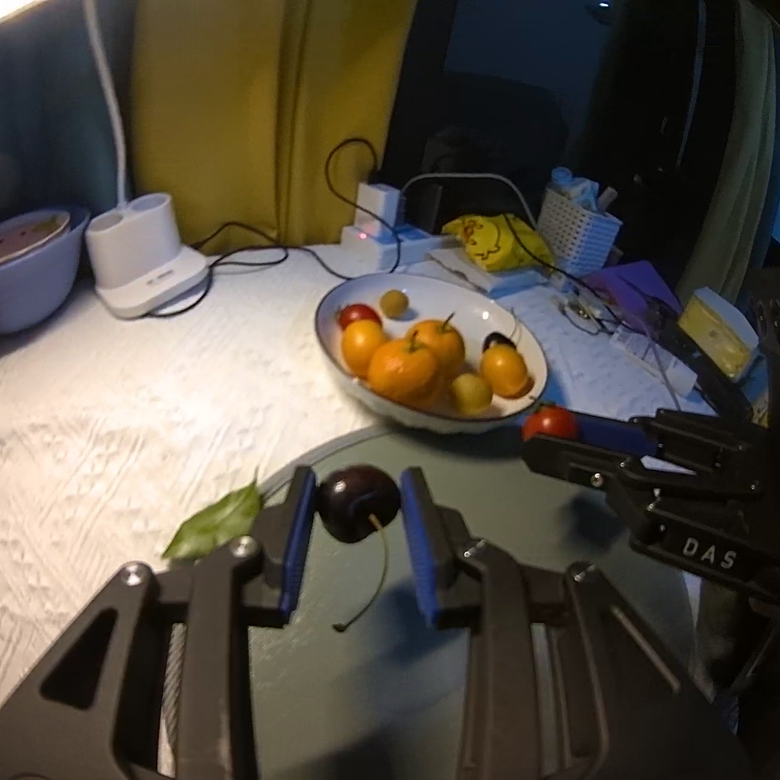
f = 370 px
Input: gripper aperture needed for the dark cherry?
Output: 0.028 m
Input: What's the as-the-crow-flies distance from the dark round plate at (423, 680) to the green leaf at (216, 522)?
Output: 0.122 m
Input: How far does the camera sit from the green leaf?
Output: 0.161 m
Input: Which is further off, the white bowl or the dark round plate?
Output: the white bowl
